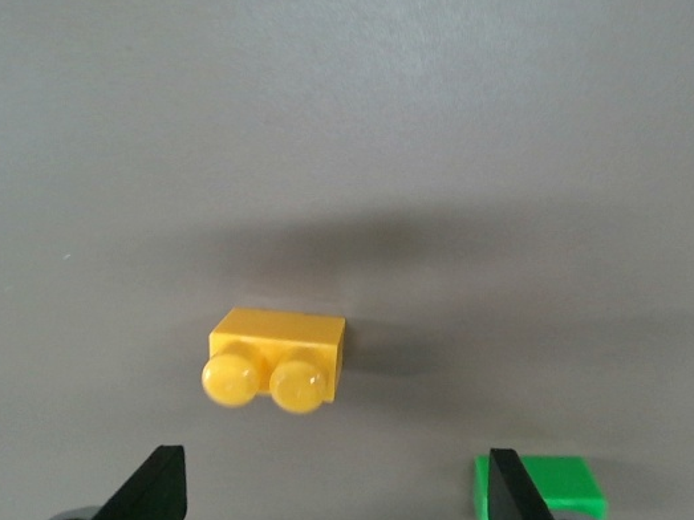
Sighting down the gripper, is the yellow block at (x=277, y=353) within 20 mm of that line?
no
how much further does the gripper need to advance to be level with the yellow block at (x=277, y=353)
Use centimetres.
Close to 8.1 cm.
